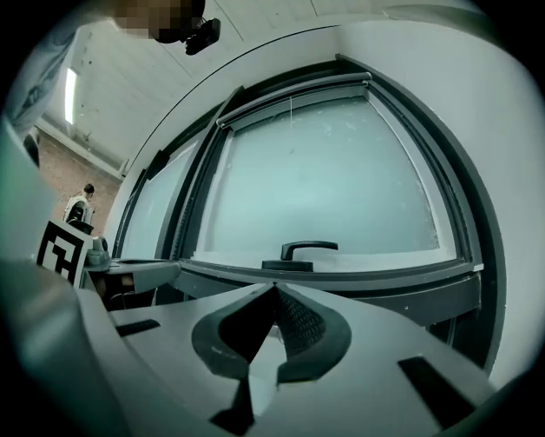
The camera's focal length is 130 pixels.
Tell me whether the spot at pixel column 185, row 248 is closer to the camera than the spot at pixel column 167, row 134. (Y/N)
Y
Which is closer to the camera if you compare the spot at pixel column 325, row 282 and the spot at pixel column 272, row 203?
The nearer one is the spot at pixel column 325, row 282.
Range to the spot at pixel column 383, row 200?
It's 263mm away.
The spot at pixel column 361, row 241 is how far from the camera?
That's 259mm.
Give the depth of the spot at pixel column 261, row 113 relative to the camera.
It's 565mm away.
